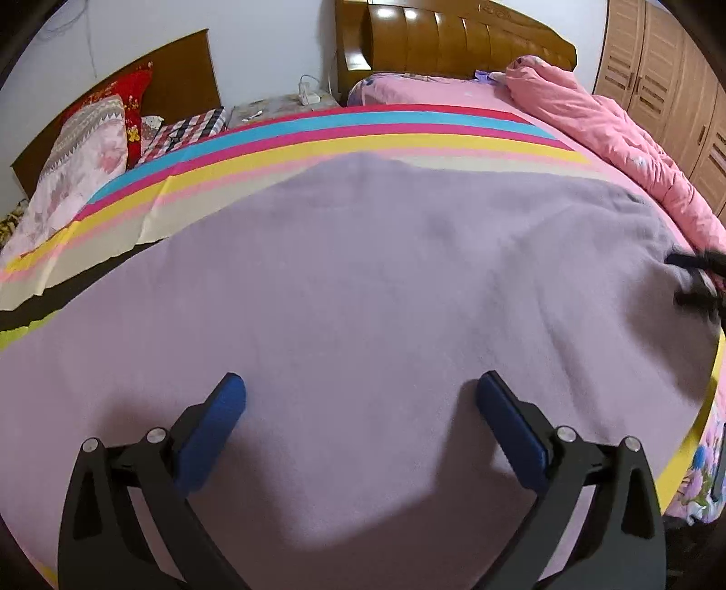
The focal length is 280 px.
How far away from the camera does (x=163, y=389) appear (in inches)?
4.17

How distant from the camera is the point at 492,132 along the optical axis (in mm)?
321

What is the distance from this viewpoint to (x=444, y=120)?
13.19 inches

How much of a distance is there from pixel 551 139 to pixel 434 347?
48.7cm

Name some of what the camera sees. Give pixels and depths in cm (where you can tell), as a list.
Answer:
- wardrobe [671, 81]
- wooden headboard [453, 41]
- pink quilt [612, 132]
- striped bedsheet [317, 140]: 27.7 cm

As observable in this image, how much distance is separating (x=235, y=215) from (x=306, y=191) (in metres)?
0.049

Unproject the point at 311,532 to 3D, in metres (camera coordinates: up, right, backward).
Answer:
(-0.091, -0.019, -0.079)

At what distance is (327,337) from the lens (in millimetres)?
126

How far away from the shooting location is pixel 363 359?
0.121 meters

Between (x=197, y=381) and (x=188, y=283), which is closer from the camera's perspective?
(x=197, y=381)

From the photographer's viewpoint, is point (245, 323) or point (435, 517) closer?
point (435, 517)

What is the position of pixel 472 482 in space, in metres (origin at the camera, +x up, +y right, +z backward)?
(-0.073, 0.044, -0.087)

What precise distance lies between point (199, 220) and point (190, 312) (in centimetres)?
6.7

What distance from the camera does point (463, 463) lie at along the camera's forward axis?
0.093m

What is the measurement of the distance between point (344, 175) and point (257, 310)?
4.46 inches

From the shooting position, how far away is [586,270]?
0.151 metres

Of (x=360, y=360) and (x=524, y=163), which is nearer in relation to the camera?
(x=360, y=360)

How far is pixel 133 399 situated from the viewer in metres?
0.100
